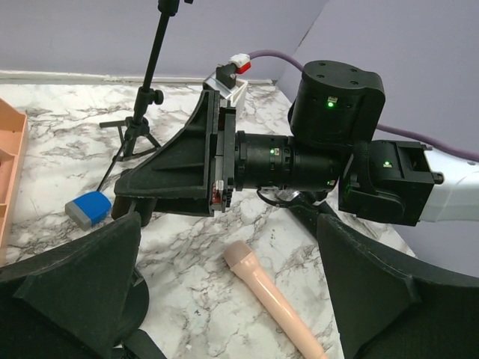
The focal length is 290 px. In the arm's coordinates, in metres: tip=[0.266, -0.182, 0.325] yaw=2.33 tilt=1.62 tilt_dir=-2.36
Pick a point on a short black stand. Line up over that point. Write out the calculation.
Short black stand: pixel (137, 126)
Going straight down, the gripper lands at: (126, 354)
Error right in the picture: about -0.075 m (measured in the arm's xy plane; from this camera angle, the point appears right of the landing spot)
Error up in the picture: about 0.288 m
Picture right, in the arm's axes = (cos(yaw), sin(yaw)) = (cos(2.33), sin(2.33)) = (-0.688, 0.725)
Picture up, in the arm's axes = (-sin(yaw), cos(yaw)) = (-0.725, -0.688)
Move = error right * picture right + error up * picture up = -0.075 * (-0.688, 0.725) + 0.288 * (-0.725, -0.688) = (-0.157, -0.253) m
Target = tip + move = (0.266, -0.182) + (-0.157, -0.253) = (0.109, -0.435) m
Length of the move = sqrt((-0.157)^2 + (-0.253)^2) = 0.298 m
Lined up to begin with (within 0.02 m)? 0.298 >= 0.02, so no
